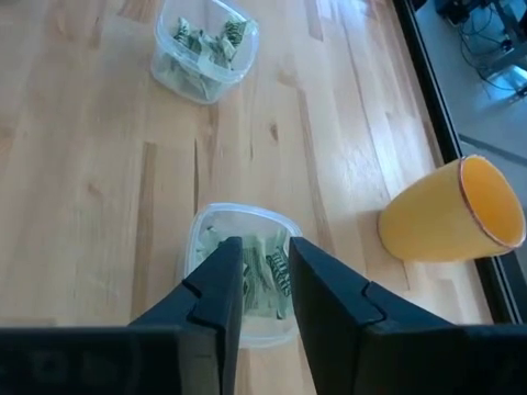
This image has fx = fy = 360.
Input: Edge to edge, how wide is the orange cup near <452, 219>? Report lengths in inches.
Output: Approximately 3 inches.
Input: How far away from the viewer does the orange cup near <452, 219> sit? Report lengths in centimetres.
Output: Its depth is about 29 centimetres.
